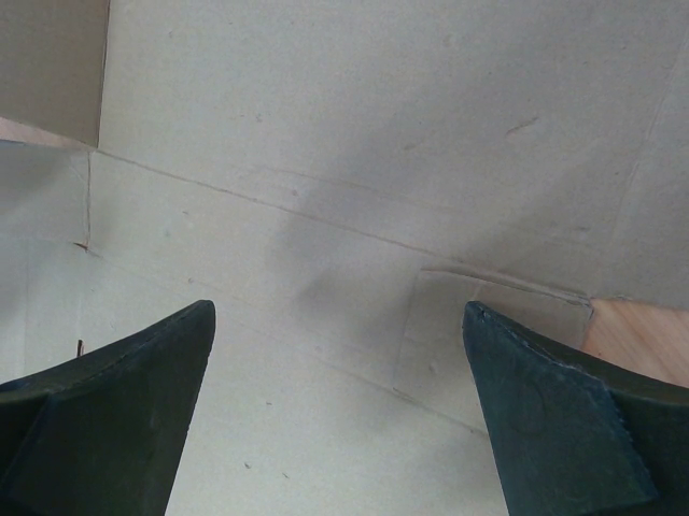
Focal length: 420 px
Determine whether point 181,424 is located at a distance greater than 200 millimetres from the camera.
no
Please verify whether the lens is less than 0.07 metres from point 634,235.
no
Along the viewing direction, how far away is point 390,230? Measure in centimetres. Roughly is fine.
16 centimetres
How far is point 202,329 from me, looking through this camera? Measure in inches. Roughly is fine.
6 inches
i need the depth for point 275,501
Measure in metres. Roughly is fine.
0.20 metres
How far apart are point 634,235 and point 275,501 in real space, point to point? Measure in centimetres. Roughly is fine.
19 centimetres
